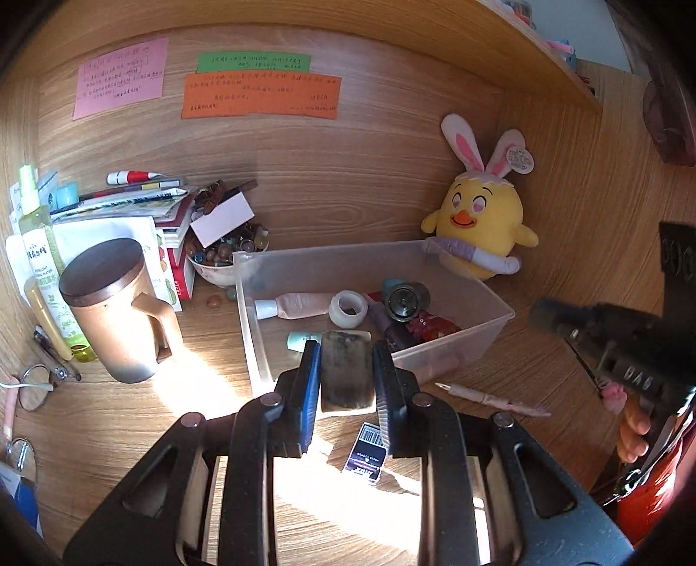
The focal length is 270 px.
1. how far away is the spot at (258, 119) from the camera in this shot
Give it in cm. Number only.
28.5
2. Tell me the distance between the camera and the spot at (139, 231). Give it in cm. Number only.
18.3
3. Estimate the camera's range to the spot at (405, 196). Give it in cm. Number only.
43.7
